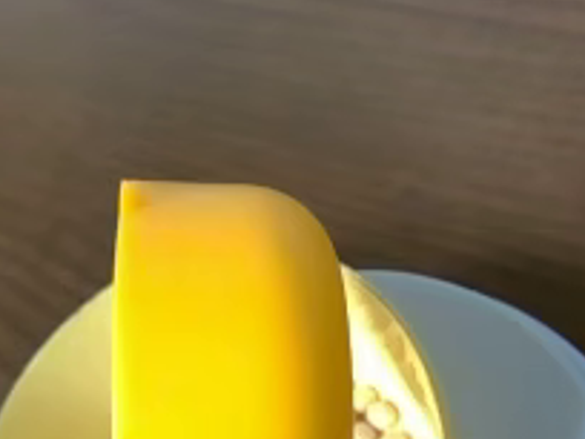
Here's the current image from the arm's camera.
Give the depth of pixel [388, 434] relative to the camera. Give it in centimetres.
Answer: 22.2 centimetres
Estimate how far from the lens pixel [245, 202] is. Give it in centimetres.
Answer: 12.6 centimetres
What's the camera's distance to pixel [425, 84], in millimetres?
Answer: 339 millimetres
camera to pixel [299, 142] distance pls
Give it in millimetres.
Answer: 350 millimetres
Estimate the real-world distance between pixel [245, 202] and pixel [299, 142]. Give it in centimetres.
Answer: 22.5 centimetres
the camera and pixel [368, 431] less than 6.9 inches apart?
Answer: nope
